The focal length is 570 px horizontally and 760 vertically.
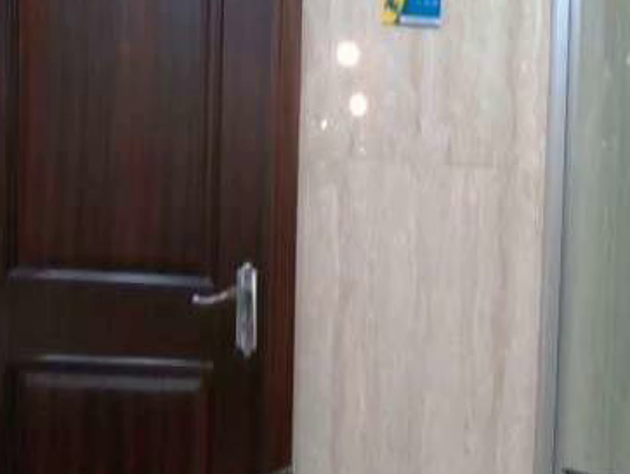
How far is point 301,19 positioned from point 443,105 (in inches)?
12.10

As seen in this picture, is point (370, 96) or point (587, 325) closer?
point (587, 325)

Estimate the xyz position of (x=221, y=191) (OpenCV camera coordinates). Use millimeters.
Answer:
(-192, -70, 1261)

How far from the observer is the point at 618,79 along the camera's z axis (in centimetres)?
95.4

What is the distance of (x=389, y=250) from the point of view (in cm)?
113.1

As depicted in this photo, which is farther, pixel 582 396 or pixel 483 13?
pixel 483 13

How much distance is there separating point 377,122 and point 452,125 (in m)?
0.151

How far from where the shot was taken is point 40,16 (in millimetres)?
1309

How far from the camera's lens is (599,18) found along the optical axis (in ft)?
3.456

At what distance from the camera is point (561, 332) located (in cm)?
105.1

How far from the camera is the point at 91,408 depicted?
4.205 feet

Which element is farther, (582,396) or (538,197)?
(538,197)

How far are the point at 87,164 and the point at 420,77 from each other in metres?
0.717

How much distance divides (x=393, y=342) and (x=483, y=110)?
398mm

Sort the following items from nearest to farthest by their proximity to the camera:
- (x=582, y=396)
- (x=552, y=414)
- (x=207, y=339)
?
(x=582, y=396), (x=552, y=414), (x=207, y=339)

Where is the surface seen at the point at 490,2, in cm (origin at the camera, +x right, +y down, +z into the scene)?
(35.8, -35.6, 113.2)

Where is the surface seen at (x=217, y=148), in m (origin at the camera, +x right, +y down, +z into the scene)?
(-0.198, -0.139, 1.264)

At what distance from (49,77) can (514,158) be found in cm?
98.1

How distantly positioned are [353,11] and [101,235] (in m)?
0.639

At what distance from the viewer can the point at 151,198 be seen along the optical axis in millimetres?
1277

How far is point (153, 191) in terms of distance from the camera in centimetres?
127.8

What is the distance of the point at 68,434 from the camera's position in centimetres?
128.5

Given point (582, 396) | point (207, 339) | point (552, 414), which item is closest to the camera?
point (582, 396)
